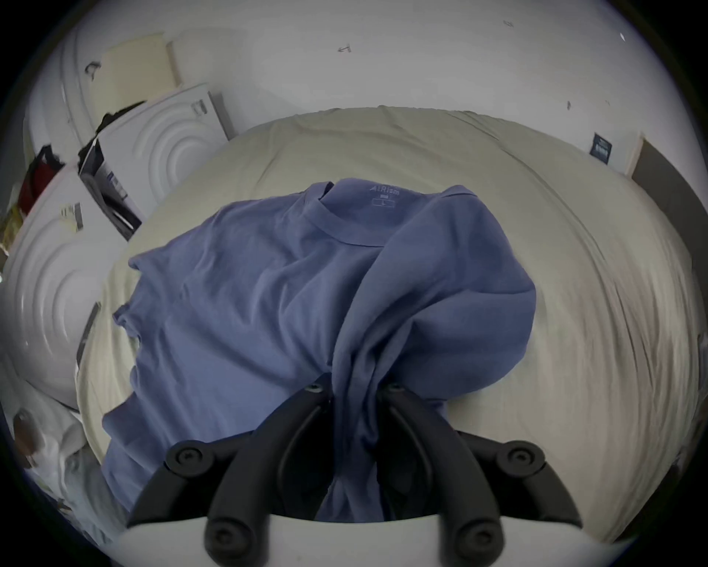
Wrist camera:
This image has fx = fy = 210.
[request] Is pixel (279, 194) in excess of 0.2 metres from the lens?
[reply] Yes.
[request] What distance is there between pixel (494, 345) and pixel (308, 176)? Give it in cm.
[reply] Approx. 28.1 centimetres.
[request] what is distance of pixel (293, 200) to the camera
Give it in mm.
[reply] Approx. 208 millimetres.
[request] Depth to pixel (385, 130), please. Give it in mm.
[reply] Approx. 349 millimetres.
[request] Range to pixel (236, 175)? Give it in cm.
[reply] Approx. 31.7 centimetres.
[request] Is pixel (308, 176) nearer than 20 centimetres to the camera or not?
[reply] No.
